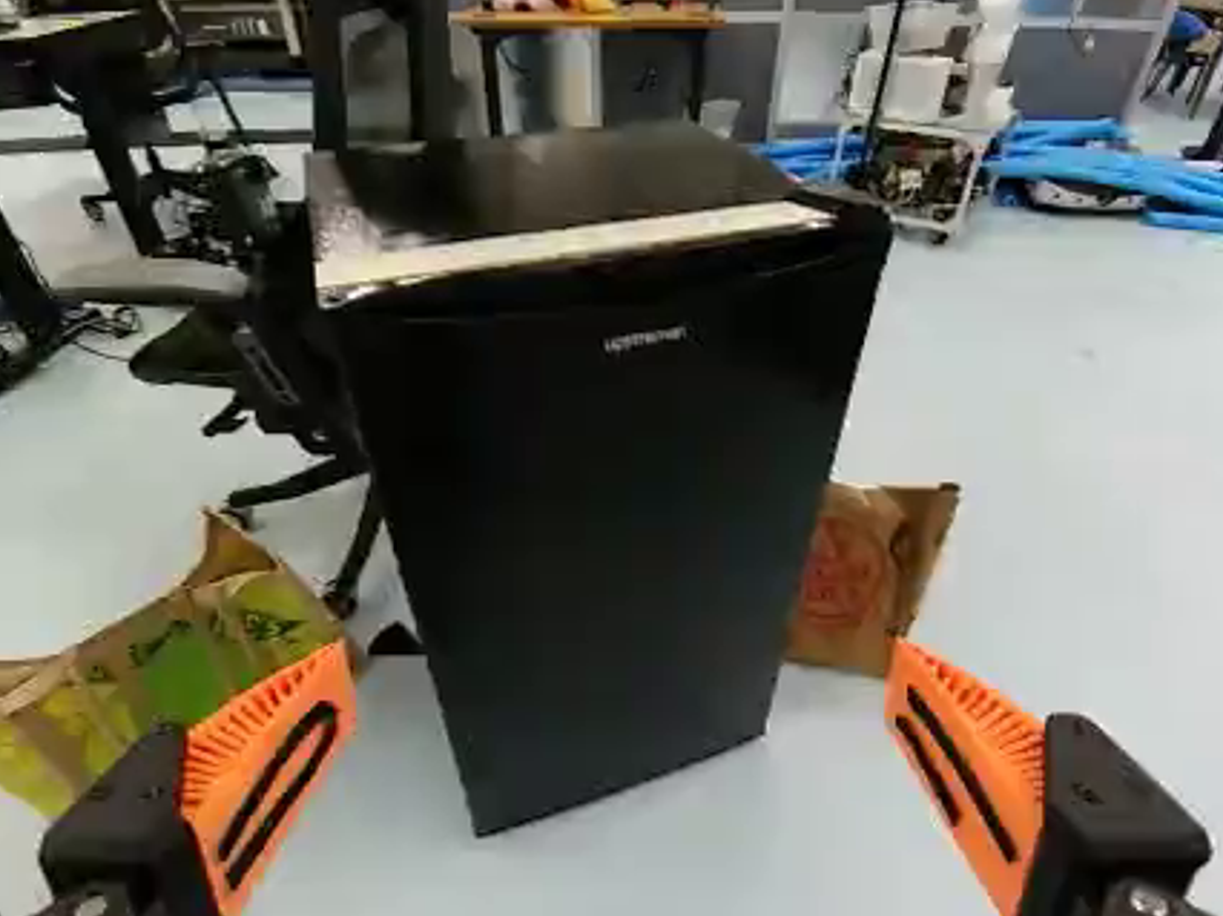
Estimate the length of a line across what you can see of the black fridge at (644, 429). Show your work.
Physical span ≈ 44.4 cm
Edges: (384, 498), (853, 375)
Apparent span = √((853 − 384)² + (498 − 375)²) = 485 px
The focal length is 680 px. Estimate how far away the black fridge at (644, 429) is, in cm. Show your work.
Distance from the camera = focal length × physical span / apparent span = 680 × 44.4 / 485 = 62.3 cm
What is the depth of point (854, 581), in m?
1.110
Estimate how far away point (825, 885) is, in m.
0.920
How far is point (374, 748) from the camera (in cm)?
108.0
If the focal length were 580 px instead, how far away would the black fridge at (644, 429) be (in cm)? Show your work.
Distance from the camera = focal length × physical span / apparent span = 580 × 44.4 / 485 = 53.1 cm
